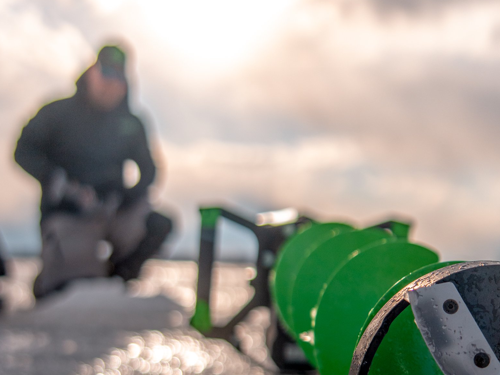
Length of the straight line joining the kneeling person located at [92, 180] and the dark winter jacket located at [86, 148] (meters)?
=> 0.15
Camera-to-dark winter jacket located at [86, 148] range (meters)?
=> 3.20
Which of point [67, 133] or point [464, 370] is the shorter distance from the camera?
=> point [464, 370]
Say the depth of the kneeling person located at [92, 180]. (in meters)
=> 3.19
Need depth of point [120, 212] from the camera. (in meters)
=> 3.20
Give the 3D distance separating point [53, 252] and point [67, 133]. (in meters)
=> 0.57
